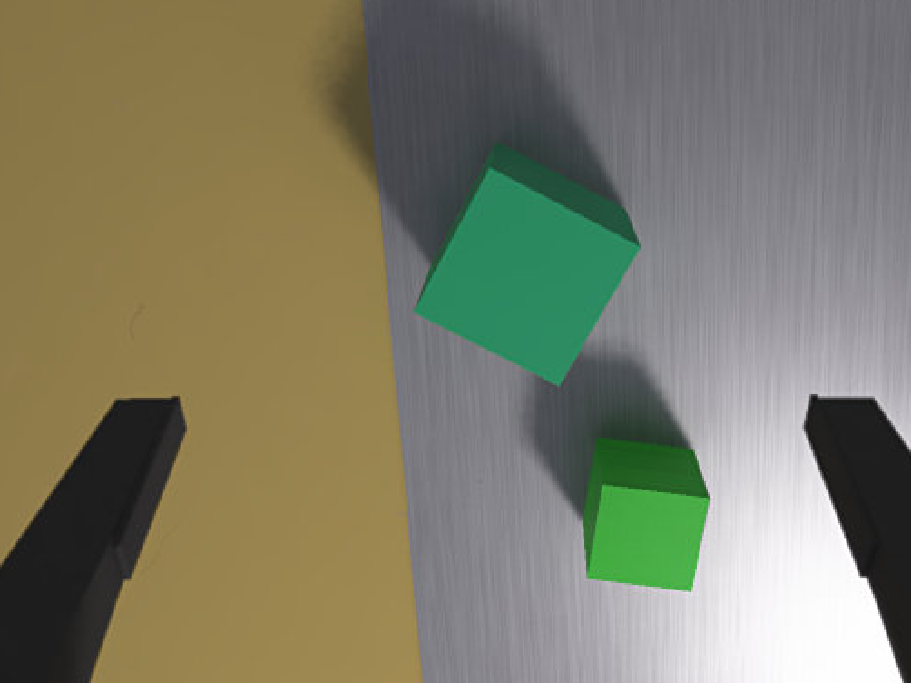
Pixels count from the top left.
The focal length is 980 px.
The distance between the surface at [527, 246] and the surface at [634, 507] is 9.4 centimeters.
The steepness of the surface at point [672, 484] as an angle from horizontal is 89 deg.
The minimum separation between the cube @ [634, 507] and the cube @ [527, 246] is 4.1 centimeters.
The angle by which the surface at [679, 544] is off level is 0 deg.
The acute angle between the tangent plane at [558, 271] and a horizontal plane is 0 deg.
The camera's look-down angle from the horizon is 69 deg.
